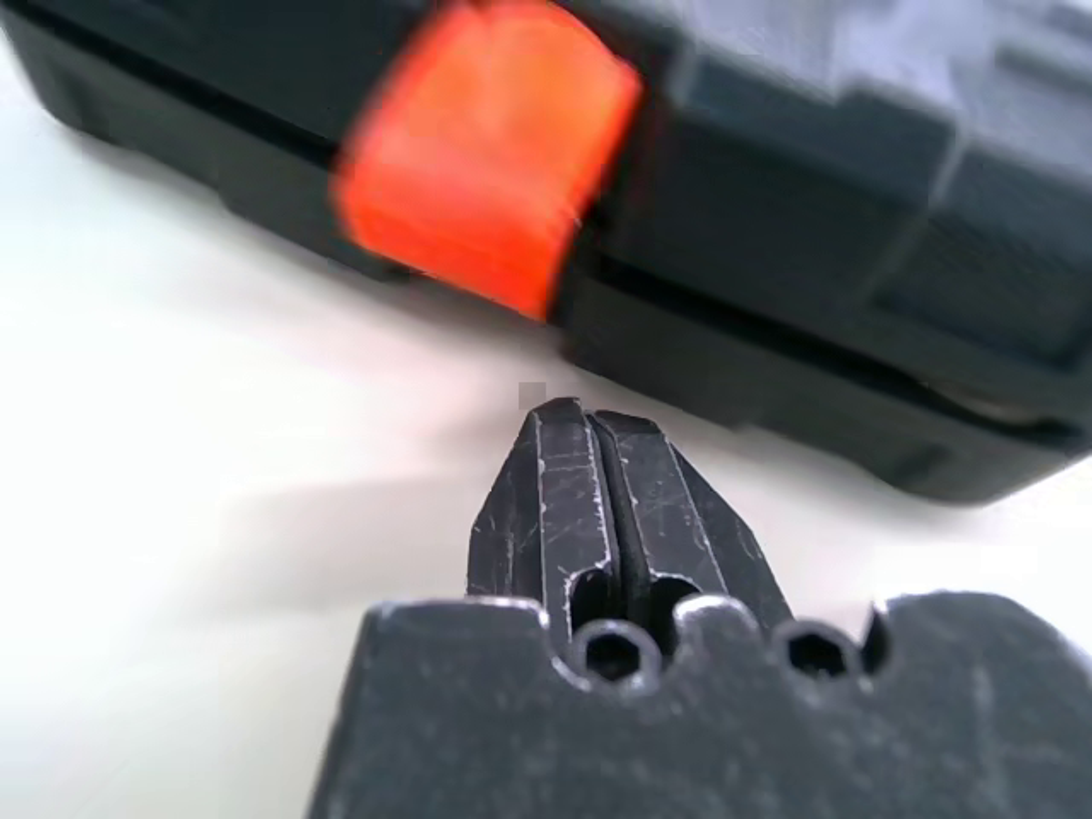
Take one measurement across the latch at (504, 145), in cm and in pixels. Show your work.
Actual span ≈ 3.6 cm
Edge pixels: (374, 90), (600, 187)
Span in pixels = √((600 − 374)² + (187 − 90)²) = 246 px
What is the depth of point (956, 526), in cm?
13.1
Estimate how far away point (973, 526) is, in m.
0.132
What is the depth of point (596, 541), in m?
0.064
